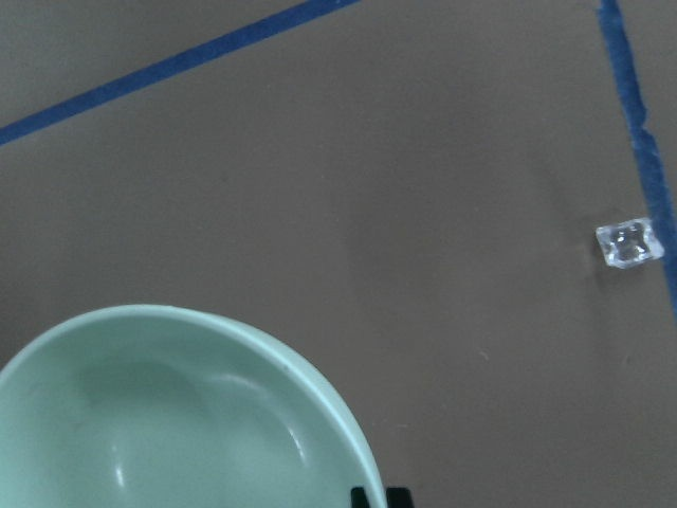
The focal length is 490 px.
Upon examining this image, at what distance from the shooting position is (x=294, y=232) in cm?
26.0

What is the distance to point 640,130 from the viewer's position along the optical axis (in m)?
0.22

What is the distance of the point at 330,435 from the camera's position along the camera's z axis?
182 millimetres

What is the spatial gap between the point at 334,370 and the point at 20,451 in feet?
0.46

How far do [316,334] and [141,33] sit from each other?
0.19 meters

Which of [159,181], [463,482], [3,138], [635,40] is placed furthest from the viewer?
[3,138]

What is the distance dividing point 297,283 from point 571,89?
0.530ft

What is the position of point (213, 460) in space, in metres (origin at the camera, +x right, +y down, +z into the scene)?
(-0.049, 0.081, 0.189)

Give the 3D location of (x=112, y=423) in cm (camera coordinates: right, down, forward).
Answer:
(-8.8, 6.6, 18.9)

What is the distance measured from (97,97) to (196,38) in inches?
2.72

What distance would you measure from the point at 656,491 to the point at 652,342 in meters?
0.07

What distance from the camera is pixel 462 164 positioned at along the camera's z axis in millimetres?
237

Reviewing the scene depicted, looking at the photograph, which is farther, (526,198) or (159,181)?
(159,181)

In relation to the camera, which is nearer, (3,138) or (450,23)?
(450,23)

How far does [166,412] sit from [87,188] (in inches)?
6.35

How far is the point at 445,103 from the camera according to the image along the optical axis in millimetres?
236

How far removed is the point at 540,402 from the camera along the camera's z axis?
0.24 m

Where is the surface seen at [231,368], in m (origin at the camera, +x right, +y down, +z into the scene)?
(-0.041, 0.044, 0.186)

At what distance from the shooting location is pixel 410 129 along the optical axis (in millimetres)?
241

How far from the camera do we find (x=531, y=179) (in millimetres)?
230

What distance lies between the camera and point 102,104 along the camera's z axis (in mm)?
280

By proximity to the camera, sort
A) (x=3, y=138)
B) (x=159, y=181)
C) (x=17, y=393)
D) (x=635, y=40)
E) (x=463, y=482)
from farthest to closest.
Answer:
1. (x=3, y=138)
2. (x=159, y=181)
3. (x=463, y=482)
4. (x=635, y=40)
5. (x=17, y=393)

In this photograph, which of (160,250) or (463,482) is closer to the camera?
(463,482)
